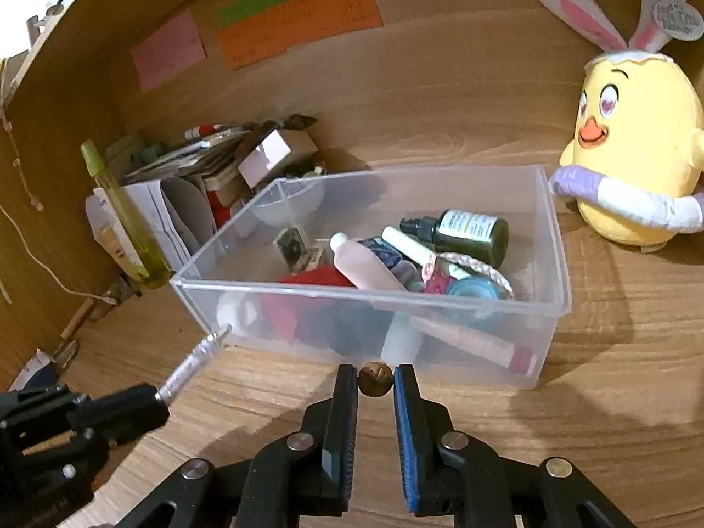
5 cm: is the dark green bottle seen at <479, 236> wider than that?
no
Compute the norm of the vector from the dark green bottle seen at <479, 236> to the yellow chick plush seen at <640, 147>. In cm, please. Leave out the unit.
15.0
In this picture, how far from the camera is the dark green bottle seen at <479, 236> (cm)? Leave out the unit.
24.3
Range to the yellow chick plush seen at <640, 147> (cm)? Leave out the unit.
17.2
